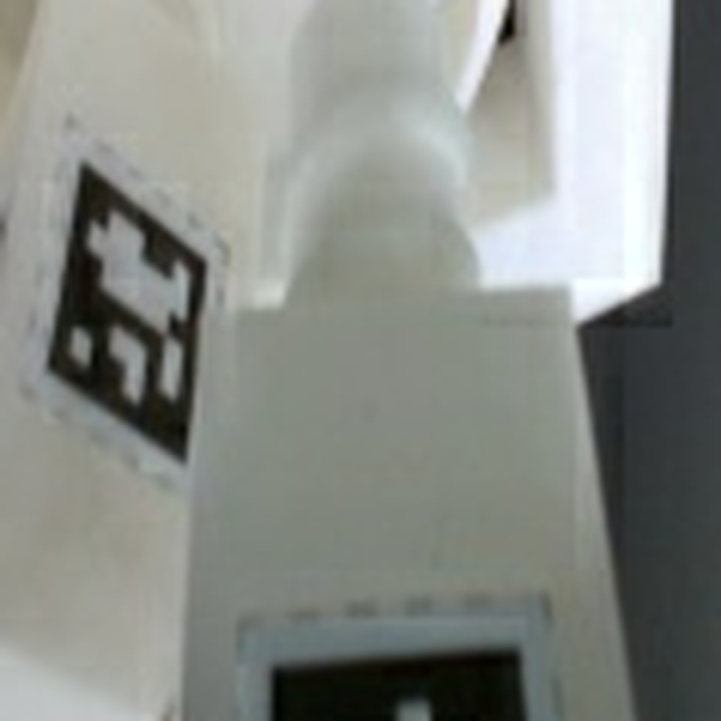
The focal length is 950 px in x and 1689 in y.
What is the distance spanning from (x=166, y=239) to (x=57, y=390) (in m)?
0.023

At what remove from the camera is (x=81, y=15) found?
139 mm

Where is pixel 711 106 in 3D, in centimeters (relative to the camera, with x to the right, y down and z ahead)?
(7.5, -3.1, 20.6)

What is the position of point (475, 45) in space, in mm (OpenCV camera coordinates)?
(19, -30, 161)

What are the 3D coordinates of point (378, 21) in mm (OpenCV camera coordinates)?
(2, -20, 101)

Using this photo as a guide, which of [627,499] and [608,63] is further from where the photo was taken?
[627,499]

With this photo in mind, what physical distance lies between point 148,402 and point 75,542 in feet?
0.054

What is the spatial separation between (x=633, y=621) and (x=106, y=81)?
0.188m

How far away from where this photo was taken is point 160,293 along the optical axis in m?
0.136

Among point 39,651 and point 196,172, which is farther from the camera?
point 196,172

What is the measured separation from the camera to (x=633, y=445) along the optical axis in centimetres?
24.5

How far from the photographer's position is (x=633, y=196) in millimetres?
178

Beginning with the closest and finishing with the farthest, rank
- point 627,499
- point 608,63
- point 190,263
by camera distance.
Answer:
point 190,263 < point 608,63 < point 627,499

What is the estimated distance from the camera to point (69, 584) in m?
0.116

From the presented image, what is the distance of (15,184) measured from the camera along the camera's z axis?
0.127m

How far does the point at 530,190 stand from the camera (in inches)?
7.00

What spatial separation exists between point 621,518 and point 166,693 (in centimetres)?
16.4

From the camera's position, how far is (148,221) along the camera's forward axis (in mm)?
138

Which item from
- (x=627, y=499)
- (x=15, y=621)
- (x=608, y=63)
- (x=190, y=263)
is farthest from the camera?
(x=627, y=499)

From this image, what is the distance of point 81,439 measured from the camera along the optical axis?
0.402ft

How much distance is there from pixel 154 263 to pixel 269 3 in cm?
5.1

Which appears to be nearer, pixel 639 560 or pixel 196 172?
pixel 196 172
